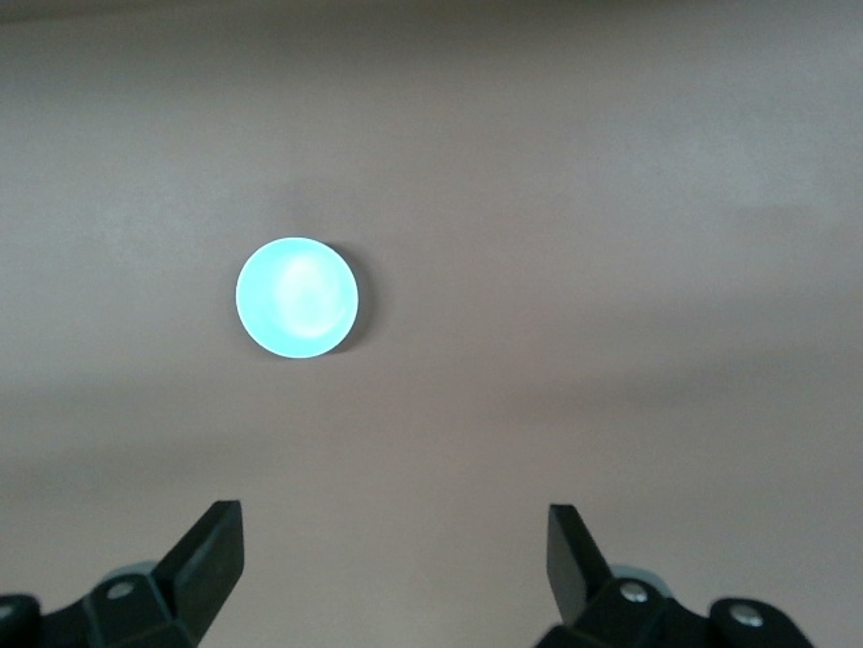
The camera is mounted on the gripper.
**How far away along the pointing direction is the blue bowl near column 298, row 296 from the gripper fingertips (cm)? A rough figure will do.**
40

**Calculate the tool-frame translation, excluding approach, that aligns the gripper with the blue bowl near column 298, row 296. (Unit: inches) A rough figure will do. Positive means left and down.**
(5, -2)

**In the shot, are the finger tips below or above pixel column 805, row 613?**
above

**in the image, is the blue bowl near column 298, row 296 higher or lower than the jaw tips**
higher

